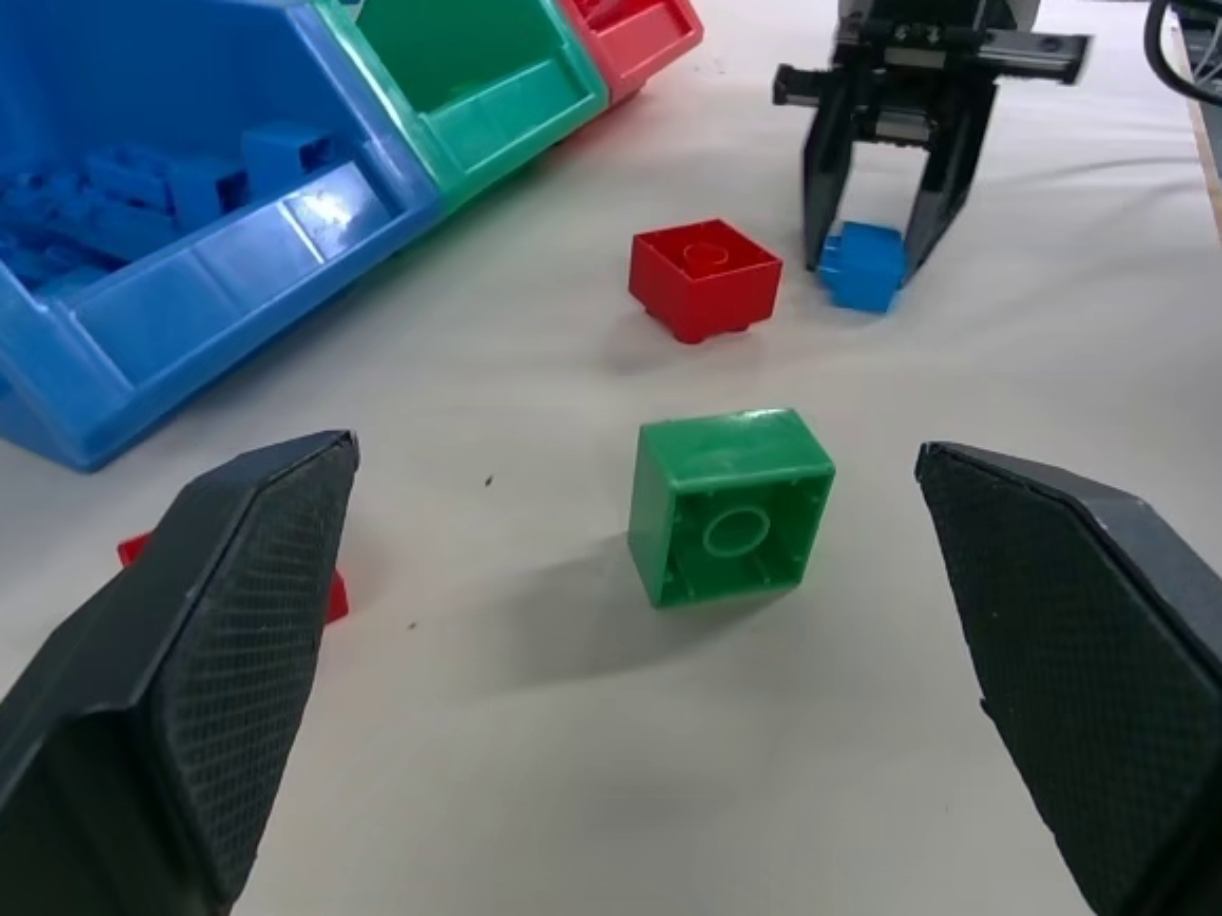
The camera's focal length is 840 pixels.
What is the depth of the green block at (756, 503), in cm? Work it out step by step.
Real size ≈ 3.7 cm
Edges: (633, 518), (825, 495)
Size in pixels = √((825 - 633)² + (518 - 495)²) = 193 px
Depth = focal length · real size / size in pixels = 840 · 3.7 / 193 = 16.1 cm
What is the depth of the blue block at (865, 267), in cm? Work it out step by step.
Real size ≈ 2.5 cm
Edges: (822, 261), (903, 273)
Size in pixels = √((903 - 822)² + (273 - 261)²) = 82 px
Depth = focal length · real size / size in pixels = 840 · 2.5 / 82 = 25.6 cm
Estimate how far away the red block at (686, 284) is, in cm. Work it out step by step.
Real size ≈ 4.4 cm
Edges: (635, 295), (782, 265)
Size in pixels = √((782 - 635)² + (295 - 265)²) = 150 px
Depth = focal length · real size / size in pixels = 840 · 4.4 / 150 = 24.6 cm
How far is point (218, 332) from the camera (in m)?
0.18
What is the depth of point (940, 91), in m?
0.27
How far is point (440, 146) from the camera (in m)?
0.24
